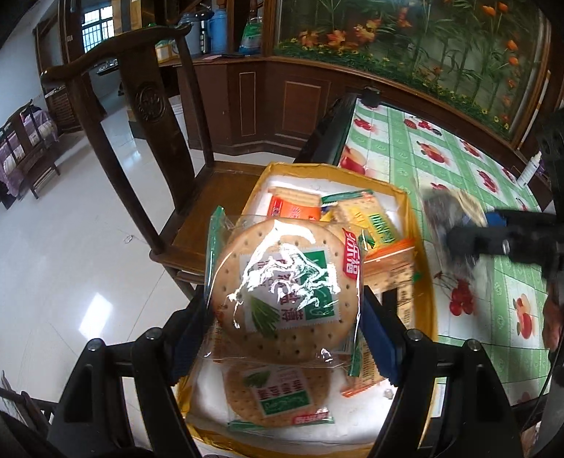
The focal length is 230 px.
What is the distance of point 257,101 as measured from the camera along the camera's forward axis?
1.31 metres

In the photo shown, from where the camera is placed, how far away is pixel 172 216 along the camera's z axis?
1.933 feet

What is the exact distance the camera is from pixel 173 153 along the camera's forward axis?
496 millimetres

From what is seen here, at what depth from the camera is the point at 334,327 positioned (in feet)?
0.32

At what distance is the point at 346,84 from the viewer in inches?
42.40

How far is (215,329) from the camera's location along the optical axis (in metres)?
0.10

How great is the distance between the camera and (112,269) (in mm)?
954

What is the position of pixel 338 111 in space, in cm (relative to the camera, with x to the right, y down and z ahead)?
(14.2, -29.7, 50.1)

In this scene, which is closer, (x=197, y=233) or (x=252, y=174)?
(x=197, y=233)

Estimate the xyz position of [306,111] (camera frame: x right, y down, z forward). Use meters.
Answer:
(0.153, -0.752, 1.304)

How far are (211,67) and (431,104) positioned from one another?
1.32m

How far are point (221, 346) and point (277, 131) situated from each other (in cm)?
157.7

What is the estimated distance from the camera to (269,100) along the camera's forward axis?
1.31 m

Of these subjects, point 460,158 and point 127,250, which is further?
point 127,250

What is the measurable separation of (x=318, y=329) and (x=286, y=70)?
1427mm

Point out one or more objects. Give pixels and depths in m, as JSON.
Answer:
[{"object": "yellow-rimmed box", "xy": [429, 312], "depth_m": 0.161}, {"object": "wooden chair", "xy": [165, 143], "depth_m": 0.463}, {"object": "round cracker pack", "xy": [284, 293], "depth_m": 0.102}]

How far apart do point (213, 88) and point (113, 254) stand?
1156mm

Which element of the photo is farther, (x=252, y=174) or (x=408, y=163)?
(x=252, y=174)
